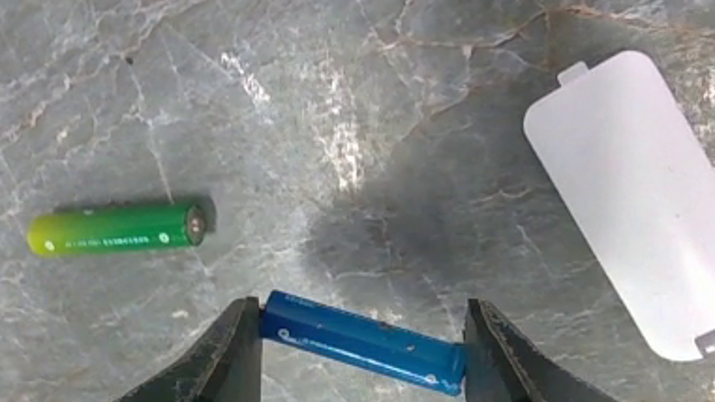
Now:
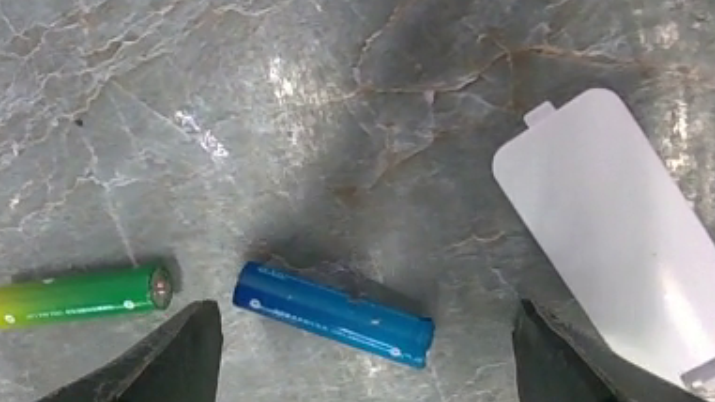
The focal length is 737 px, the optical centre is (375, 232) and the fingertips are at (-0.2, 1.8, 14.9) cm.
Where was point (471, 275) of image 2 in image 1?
[496, 230]
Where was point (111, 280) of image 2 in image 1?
[148, 216]
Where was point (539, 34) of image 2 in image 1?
out of view
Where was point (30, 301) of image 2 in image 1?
[70, 230]
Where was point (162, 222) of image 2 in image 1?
[201, 162]
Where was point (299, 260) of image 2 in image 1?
[329, 206]
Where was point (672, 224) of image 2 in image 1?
[696, 190]
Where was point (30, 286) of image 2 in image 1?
[71, 217]
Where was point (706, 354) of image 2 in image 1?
out of view
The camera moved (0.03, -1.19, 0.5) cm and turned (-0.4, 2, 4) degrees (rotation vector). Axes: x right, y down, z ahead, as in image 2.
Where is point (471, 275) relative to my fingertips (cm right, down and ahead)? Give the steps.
Same point in image 1: (496, 230)
Lens distortion: small
With the camera's turn undone = (496, 230) rotated by (0.4, -2, -4) degrees = (469, 217)
Disparity in y = 217 - 275 = -58 px
Pixels from centre = 217 - 232 = -15 px
Depth = (focal length * move down - pixels from centre * move ahead) / disparity = (737 * (-1.19) - (-15) * 0.5) / (-58) = (-877.03 - (-7.5)) / (-58) = -869.53 / (-58) = 15.0 cm
Right of the camera = (x - centre x) * depth / focal length = (471 - 375) * 15.0 / 737 = 2.0 cm
Down from the camera = (y - centre y) * depth / focal length = (275 - 232) * 15.0 / 737 = 0.9 cm
Offset = (right, down, depth) - fingertips = (2.0, 0.9, 15.0) - (-0.2, 1.8, 14.9) = (2.2, -0.9, 0.1) cm
Between the fingers? maybe
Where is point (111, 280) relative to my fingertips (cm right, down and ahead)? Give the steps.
Same point in image 1: (148, 216)
Lens distortion: small
With the camera's turn undone = (148, 216) rotated by (0.4, -2, -4) degrees = (119, 228)
Disparity in y = 228 - 280 = -52 px
Pixels from centre = 228 - 232 = -4 px
Depth = (focal length * move down - pixels from centre * move ahead) / disparity = (737 * (-1.19) - (-4) * 0.5) / (-52) = (-877.03 - (-2)) / (-52) = -875.03 / (-52) = 16.8 cm
Right of the camera = (x - centre x) * depth / focal length = (111 - 375) * 16.8 / 737 = -6.0 cm
Down from the camera = (y - centre y) * depth / focal length = (280 - 232) * 16.8 / 737 = 1.1 cm
Offset = (right, down, depth) - fingertips = (-6.0, 1.1, 16.8) - (-0.2, 1.8, 14.9) = (-5.8, -0.7, 1.9) cm
Between the fingers? no
